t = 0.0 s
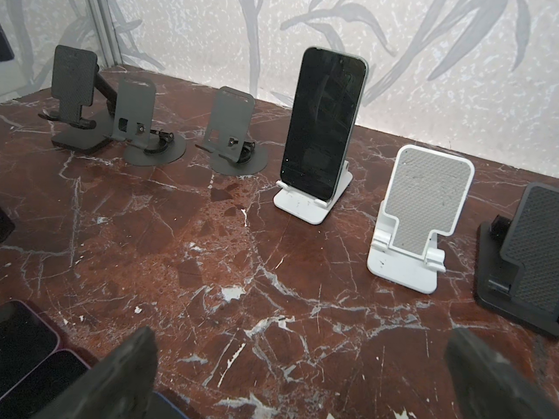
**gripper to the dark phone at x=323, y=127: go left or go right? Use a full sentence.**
The dark phone at x=323, y=127 lies to the gripper's right.

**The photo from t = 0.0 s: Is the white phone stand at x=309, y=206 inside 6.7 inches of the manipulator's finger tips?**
no

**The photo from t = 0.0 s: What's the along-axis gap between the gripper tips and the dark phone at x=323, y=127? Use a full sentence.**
The axial distance from the jaws to the dark phone at x=323, y=127 is 9.4 inches.

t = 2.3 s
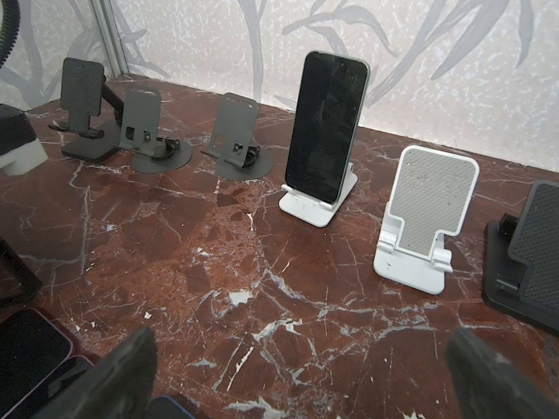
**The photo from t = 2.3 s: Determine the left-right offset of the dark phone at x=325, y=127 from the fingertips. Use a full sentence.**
Seen from the wrist camera, the dark phone at x=325, y=127 is offset from the fingertips by 1.0 inches right.

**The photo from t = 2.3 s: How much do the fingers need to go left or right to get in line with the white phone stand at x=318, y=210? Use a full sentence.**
Laterally, the white phone stand at x=318, y=210 lies away from the gripper tips by 0.8 inches right.

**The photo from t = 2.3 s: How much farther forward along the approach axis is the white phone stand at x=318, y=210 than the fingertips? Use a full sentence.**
The approach-axis offset between the TCP and the white phone stand at x=318, y=210 is 9.0 inches.

